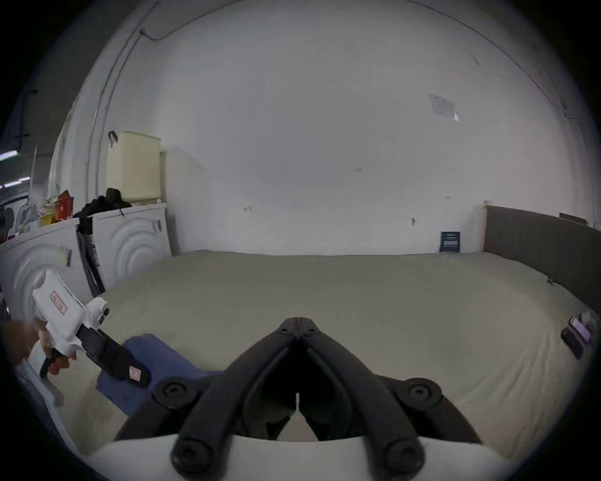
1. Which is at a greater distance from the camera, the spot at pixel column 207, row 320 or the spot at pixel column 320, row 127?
The spot at pixel column 320, row 127
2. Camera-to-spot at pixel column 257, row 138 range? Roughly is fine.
36 in
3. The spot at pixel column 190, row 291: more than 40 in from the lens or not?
No
